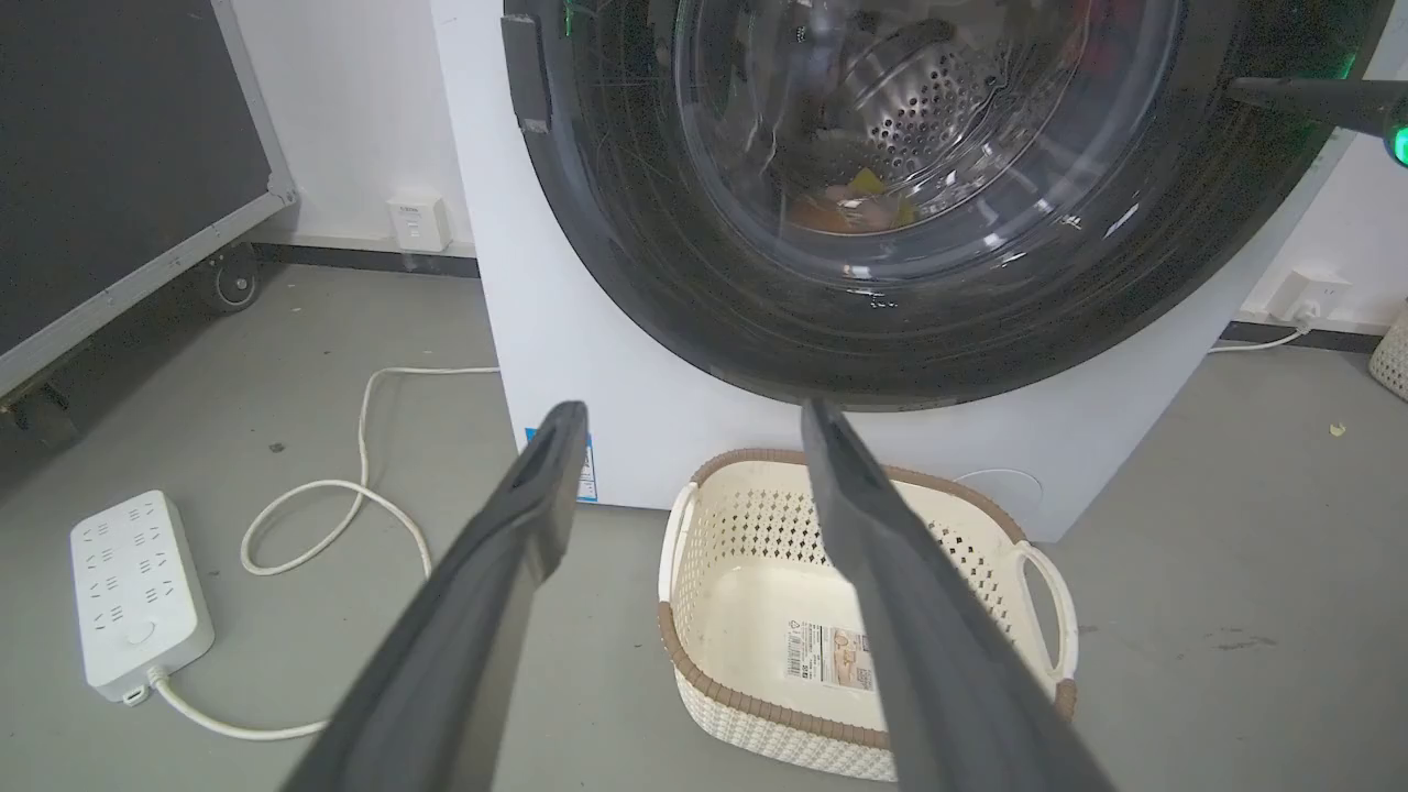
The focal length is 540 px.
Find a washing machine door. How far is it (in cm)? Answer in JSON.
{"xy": [660, 298], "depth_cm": 40.4}
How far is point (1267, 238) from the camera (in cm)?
36.8
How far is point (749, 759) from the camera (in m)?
0.455
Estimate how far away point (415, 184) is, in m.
0.978
